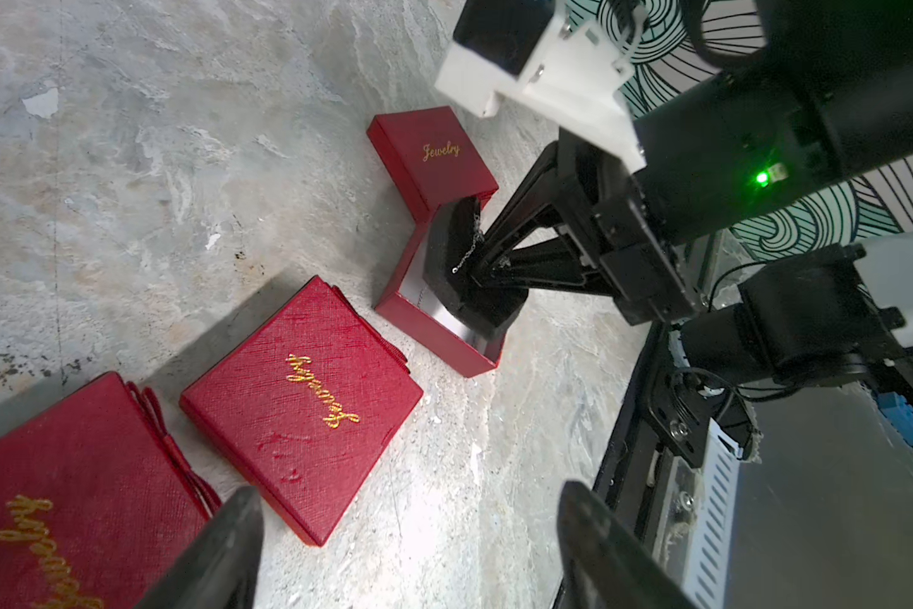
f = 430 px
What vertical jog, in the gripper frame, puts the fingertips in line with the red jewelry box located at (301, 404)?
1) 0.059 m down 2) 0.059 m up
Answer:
1)
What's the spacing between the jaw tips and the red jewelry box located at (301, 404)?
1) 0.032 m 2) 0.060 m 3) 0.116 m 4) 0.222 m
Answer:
3)
